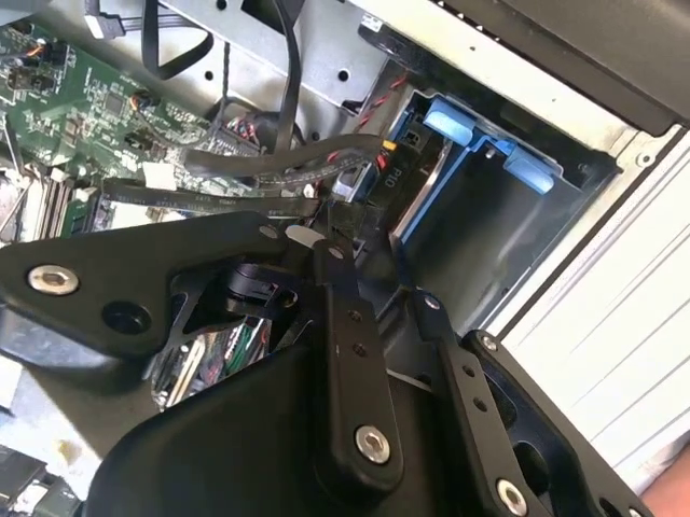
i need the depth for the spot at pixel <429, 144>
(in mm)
147 mm
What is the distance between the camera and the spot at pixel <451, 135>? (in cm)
14 cm
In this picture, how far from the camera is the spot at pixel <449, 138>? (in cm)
15 cm
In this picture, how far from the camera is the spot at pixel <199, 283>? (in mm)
90 mm
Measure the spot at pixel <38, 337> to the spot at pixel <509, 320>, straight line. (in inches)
6 in
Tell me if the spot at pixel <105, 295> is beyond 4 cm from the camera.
yes
